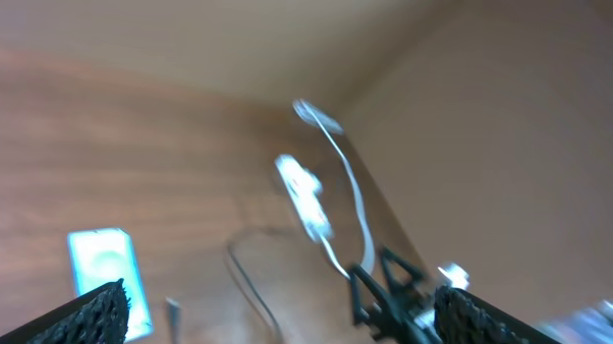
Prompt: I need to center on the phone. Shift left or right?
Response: left

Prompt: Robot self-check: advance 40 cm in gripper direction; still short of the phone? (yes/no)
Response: no

